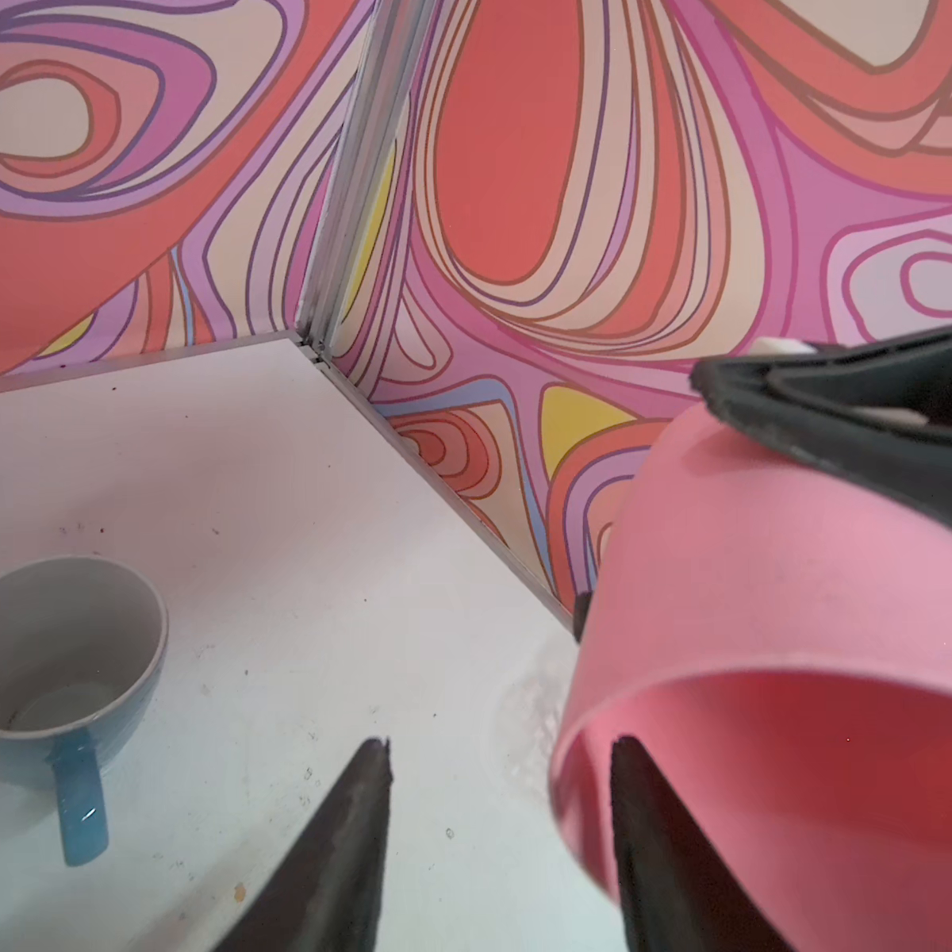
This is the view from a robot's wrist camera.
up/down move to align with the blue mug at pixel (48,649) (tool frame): Down 11.7 cm
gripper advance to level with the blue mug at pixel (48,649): 15.1 cm
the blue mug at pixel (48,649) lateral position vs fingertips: Left 23.5 cm
